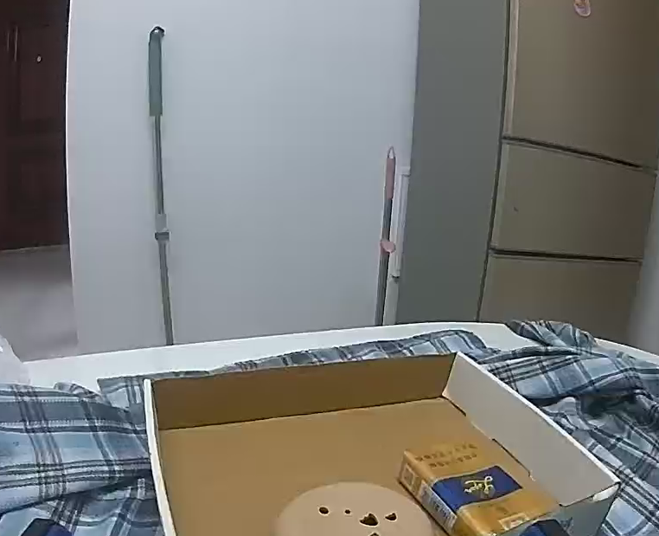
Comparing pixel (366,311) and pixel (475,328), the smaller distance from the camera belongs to pixel (475,328).
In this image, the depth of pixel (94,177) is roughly 128 centimetres.
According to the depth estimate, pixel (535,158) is 109 centimetres from the camera.
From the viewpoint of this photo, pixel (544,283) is 119 centimetres away.
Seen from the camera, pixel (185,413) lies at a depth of 33 centimetres.
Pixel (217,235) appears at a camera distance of 142 centimetres.
